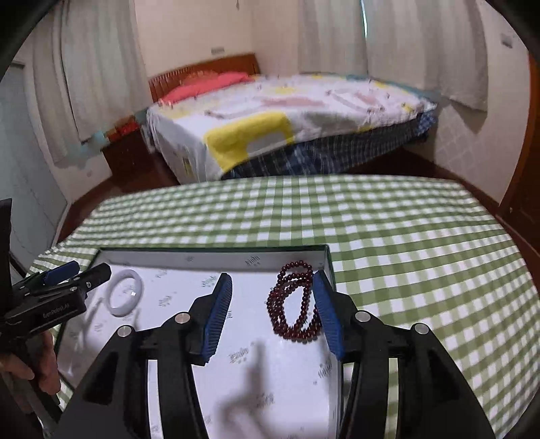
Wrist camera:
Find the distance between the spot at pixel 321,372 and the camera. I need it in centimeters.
13.9 centimeters
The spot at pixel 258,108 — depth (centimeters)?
53.8 centimeters
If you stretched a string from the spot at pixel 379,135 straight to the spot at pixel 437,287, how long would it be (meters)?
0.737 meters
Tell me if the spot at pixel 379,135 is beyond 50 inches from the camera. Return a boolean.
false
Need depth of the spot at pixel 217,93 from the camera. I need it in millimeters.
1262 millimeters
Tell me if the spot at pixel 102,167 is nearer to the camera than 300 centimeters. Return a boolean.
true
